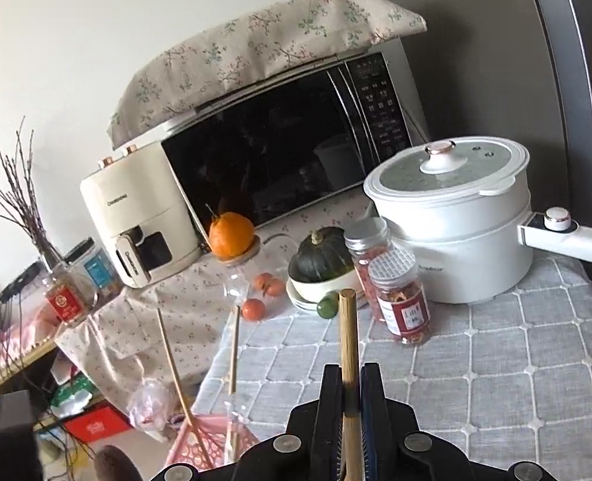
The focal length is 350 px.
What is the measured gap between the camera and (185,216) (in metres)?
0.775

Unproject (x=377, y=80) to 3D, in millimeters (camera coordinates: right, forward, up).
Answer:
(141, 605, 305)

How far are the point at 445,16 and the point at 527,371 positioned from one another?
0.690 m

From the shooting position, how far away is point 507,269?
398 mm

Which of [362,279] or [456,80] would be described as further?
[456,80]

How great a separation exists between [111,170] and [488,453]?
79.1cm

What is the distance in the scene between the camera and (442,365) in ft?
1.230

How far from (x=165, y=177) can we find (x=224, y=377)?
0.449 metres

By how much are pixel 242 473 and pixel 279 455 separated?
1.0 centimetres

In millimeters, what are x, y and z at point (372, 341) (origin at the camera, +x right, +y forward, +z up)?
(104, 464, -139)

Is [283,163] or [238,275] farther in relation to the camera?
[283,163]

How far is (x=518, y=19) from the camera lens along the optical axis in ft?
1.323

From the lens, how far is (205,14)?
79.5 centimetres

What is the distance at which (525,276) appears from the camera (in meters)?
0.428

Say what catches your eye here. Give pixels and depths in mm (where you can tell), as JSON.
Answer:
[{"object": "long wooden stick", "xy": [349, 333]}, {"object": "microwave", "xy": [270, 149], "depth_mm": 641}]

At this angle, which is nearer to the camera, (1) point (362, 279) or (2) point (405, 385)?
(2) point (405, 385)

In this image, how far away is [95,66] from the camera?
31.42 inches

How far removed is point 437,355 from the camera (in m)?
0.391
